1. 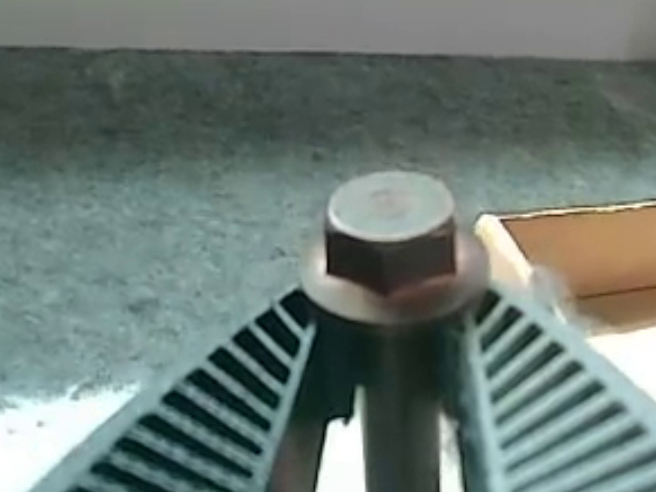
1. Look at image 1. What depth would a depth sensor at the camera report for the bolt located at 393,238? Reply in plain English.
Looks like 4.5 inches.
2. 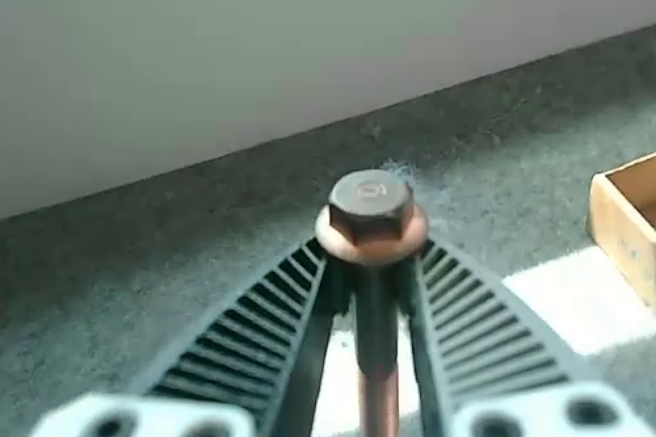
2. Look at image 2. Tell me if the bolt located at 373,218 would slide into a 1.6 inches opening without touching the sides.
Yes.
